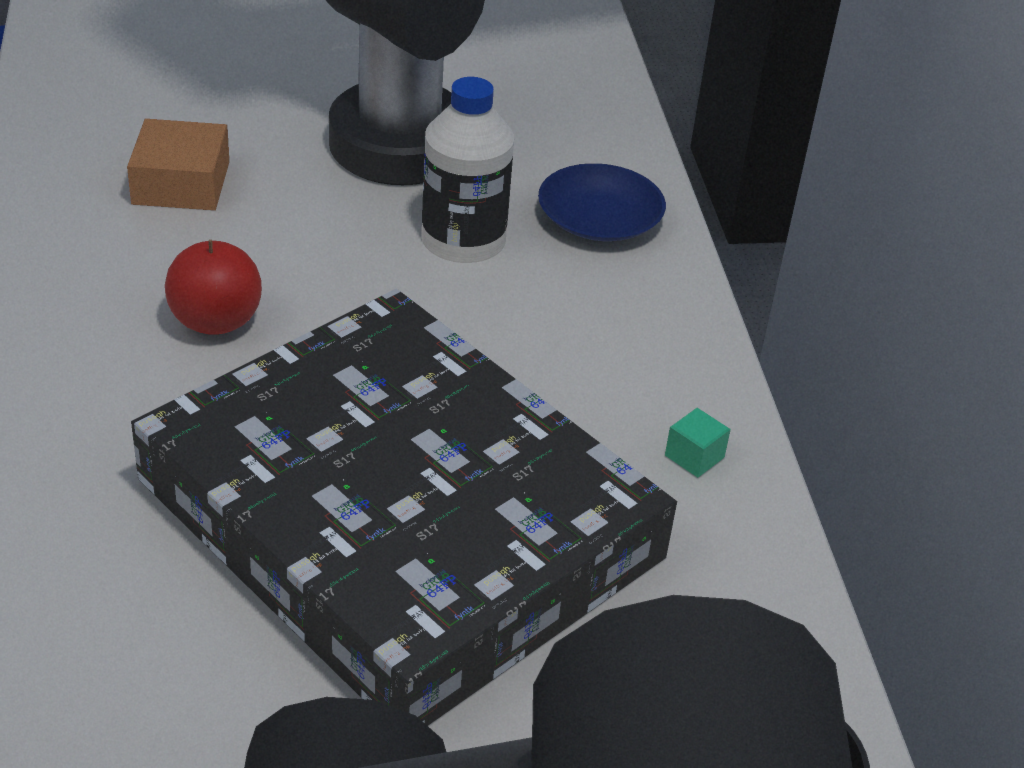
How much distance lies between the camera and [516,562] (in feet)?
2.98

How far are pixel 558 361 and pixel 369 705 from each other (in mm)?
409

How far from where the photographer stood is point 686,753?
1.494 ft

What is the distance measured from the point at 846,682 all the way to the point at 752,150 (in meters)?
1.50

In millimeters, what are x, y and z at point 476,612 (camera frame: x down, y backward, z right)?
(126, -879, -20)

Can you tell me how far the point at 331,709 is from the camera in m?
0.76

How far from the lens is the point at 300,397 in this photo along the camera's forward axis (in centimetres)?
100.0

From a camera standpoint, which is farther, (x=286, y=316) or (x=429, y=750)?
(x=286, y=316)

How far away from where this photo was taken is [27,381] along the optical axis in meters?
1.07

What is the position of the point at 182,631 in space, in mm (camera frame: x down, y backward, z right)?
(143, -921, -190)

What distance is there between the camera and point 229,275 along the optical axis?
108.2cm

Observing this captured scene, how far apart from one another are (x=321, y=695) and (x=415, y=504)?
0.404ft

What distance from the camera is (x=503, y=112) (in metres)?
1.36

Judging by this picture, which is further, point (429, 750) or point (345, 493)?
point (345, 493)

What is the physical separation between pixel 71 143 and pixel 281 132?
0.17 metres

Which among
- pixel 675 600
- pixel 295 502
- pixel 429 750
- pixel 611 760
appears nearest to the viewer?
pixel 611 760

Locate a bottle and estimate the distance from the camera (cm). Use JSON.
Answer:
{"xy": [467, 176], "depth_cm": 114.9}

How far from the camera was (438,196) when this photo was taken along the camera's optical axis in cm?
116.9
